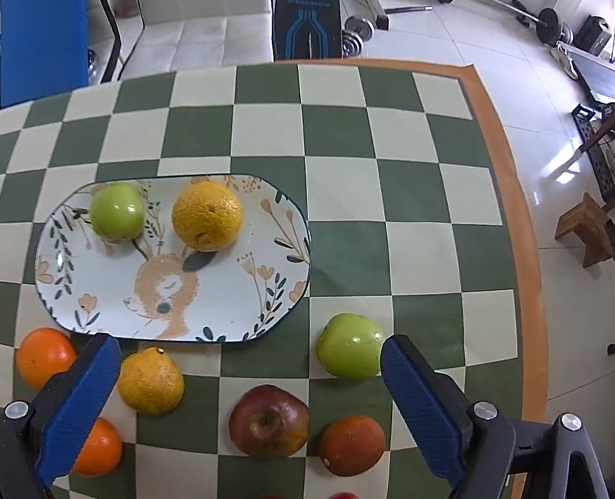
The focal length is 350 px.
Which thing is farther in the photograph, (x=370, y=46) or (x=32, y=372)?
(x=370, y=46)

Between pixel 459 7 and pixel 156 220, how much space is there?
7.632ft

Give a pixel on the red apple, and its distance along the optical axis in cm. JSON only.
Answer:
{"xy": [268, 419], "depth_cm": 23.0}

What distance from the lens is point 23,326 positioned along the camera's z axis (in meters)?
0.269

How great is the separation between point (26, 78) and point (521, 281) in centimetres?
112.9

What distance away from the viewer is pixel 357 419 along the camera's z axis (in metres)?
0.251

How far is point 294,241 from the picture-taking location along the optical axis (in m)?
0.305

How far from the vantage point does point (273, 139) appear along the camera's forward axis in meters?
0.359

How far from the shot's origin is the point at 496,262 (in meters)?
0.341

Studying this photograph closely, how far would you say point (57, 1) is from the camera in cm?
53.9

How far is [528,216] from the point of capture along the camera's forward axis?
1.180 feet

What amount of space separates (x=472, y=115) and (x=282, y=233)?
1.015ft

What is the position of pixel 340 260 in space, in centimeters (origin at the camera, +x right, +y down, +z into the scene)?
(3.1, 1.0, 32.5)

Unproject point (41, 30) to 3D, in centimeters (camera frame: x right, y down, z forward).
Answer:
(-66.3, -58.3, 56.4)

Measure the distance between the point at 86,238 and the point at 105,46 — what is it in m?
0.847

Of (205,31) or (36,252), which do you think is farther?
(205,31)

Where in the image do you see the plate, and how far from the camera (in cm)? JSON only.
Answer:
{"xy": [291, 220], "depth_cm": 30.8}

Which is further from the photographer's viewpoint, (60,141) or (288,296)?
(60,141)

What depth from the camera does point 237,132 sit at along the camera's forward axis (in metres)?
0.358
